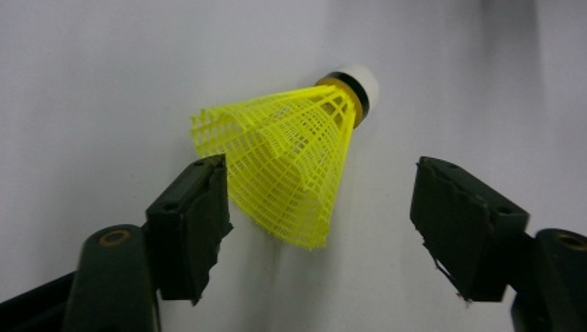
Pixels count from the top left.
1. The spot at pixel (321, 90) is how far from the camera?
That's 12.3 centimeters.
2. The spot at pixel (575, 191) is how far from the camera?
That's 16.9 centimeters.
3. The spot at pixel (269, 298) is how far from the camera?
That's 13.3 centimeters.
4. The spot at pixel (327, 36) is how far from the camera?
That's 16.0 centimeters.
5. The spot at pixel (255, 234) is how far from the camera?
That's 13.7 centimeters.
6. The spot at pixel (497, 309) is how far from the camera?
That's 14.9 centimeters.
